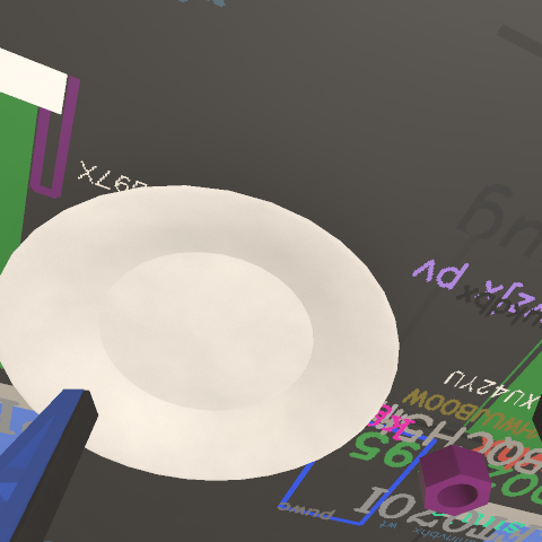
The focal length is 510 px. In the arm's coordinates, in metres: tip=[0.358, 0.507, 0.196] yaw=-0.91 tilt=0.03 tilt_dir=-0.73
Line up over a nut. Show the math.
Nut: at (449, 472)
Where the gripper would land: (309, 177)
Error right in the picture ≈ 0.081 m
Error up in the picture ≈ -0.178 m
Picture right, in the arm's axes = (cos(yaw), sin(yaw)) = (cos(-0.91), sin(-0.91)) = (0.614, -0.790)
Picture up, in the arm's axes = (-sin(yaw), cos(yaw)) = (0.790, 0.614)
Move = error right × picture right + error up × picture up = 0.081 × (0.614, -0.790) + (-0.178) × (0.790, 0.614) = (-0.091, -0.173) m
Goal = tip + move = (0.358, 0.507) + (-0.091, -0.173) = (0.267, 0.334) m
Distance to move = √((-0.091)² + (-0.173)²) = 0.195 m
Lined up to begin with (within 0.02 m)? 0.195 ≥ 0.02, so no
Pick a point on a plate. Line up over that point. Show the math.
Plate: at (198, 331)
Where the gripper would land: (309, 177)
Error right in the picture ≈ -0.054 m
Error up in the picture ≈ -0.078 m
Picture right, in the arm's axes = (cos(yaw), sin(yaw)) = (cos(-0.91), sin(-0.91)) = (0.614, -0.790)
Picture up, in the arm's axes = (-sin(yaw), cos(yaw)) = (0.790, 0.614)
Move = error right × picture right + error up × picture up = -0.054 × (0.614, -0.790) + (-0.078) × (0.790, 0.614) = (-0.095, -0.005) m
Goal = tip + move = (0.358, 0.507) + (-0.095, -0.005) = (0.263, 0.502) m
Distance to move = √((-0.095)² + (-0.005)²) = 0.095 m
Lined up to begin with (within 0.02 m)? 0.095 ≥ 0.02, so no
